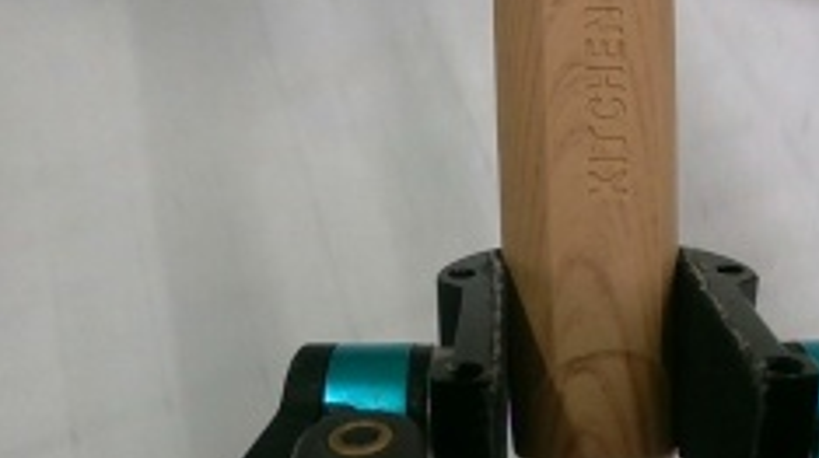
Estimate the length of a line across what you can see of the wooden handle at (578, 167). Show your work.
True span: about 2.4 cm
Edges: (502, 167), (673, 167)
Apparent span = 673 - 502 = 171 px
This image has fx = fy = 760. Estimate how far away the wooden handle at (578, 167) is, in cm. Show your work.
Depth = focal length * true span / apparent span = 760 * 2.4 / 171 = 10.7 cm
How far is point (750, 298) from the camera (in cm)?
9.8
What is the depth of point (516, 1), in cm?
10.4
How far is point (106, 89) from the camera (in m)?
0.23
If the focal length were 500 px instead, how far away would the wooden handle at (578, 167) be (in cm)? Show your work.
Depth = focal length * true span / apparent span = 500 * 2.4 / 171 = 7.0 cm
